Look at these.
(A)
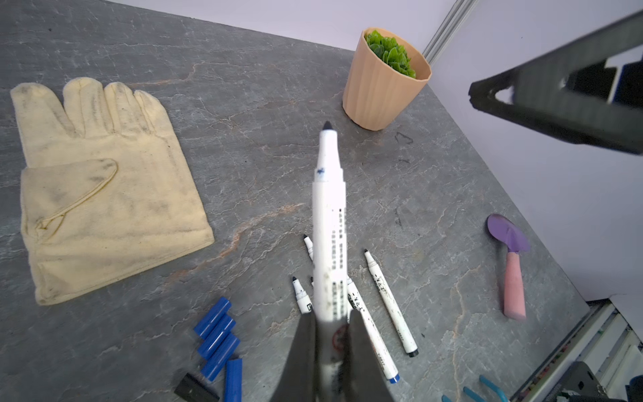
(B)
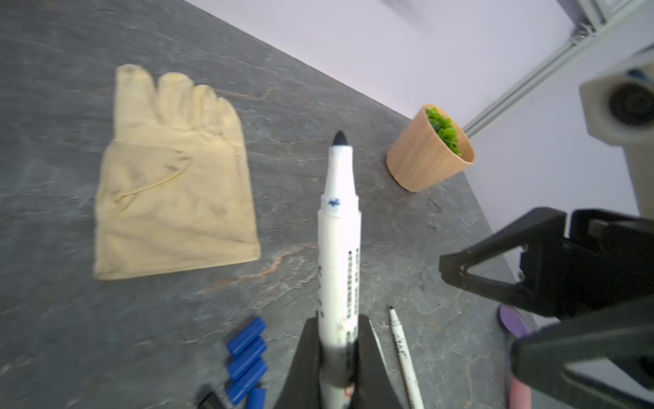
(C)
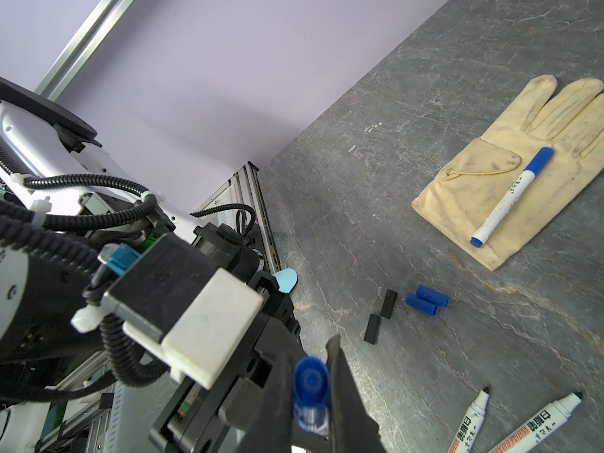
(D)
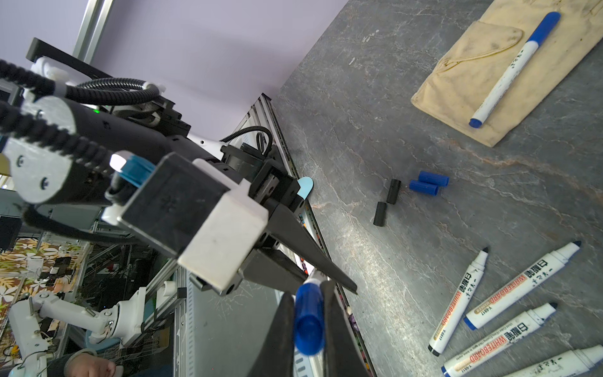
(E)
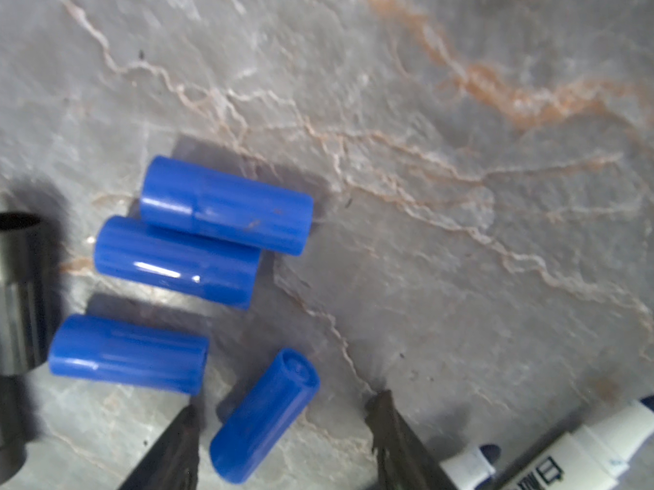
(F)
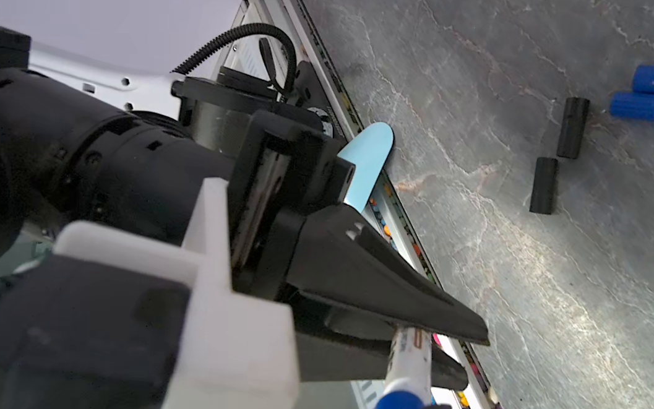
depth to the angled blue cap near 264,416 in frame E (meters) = 0.083
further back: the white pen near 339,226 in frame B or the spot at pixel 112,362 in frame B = spot at pixel 112,362 in frame B
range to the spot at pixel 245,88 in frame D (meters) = 0.653
